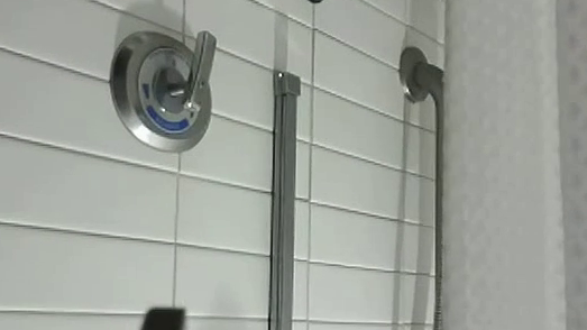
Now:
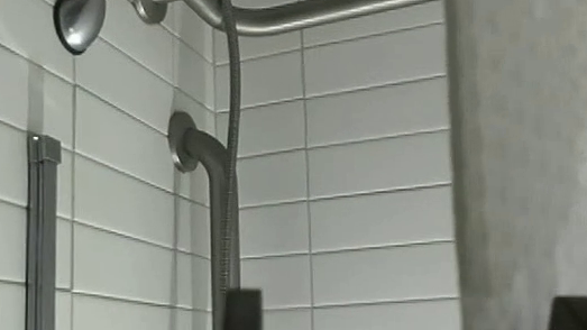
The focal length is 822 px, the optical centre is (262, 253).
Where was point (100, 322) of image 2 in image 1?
[333, 228]
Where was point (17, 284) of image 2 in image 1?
[265, 193]
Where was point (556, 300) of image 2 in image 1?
moved
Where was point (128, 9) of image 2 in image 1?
out of view
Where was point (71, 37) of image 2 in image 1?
out of view
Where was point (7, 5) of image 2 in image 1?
out of view
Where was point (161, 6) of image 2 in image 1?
out of view
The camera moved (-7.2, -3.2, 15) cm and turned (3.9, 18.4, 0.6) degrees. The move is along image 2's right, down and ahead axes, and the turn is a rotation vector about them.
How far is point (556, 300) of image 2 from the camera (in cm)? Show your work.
In image 1: it moved, so can't triangulate
Depth ≈ 16.2 cm
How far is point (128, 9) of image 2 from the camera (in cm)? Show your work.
In image 1: out of view, so can't triangulate
Depth ≈ 100.0 cm
